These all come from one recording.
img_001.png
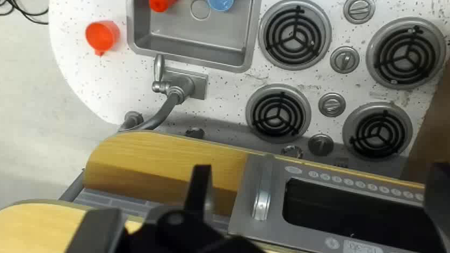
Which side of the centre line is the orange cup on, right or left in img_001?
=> left
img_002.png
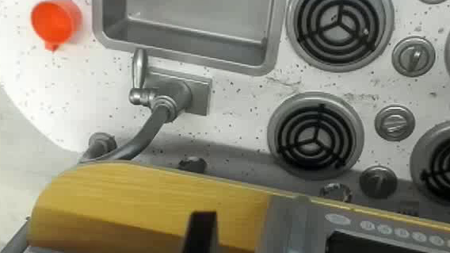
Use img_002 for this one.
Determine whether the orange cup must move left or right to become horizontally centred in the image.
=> right
